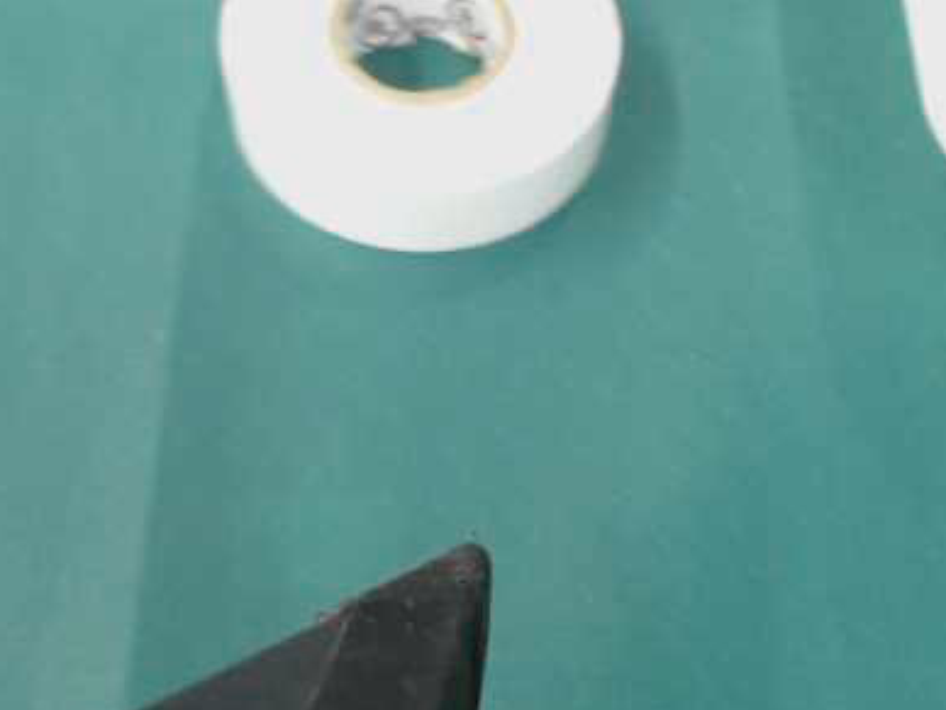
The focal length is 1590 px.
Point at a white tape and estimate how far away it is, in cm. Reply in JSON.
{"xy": [464, 164], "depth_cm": 28.9}
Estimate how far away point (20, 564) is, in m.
0.272
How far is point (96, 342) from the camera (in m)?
0.291
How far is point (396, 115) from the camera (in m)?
0.293
